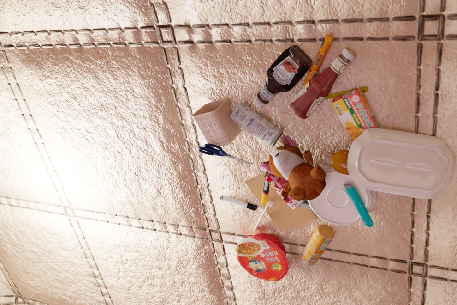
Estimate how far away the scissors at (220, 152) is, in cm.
126.0
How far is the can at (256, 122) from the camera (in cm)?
118.8
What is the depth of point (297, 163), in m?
1.089
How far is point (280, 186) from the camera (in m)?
1.230
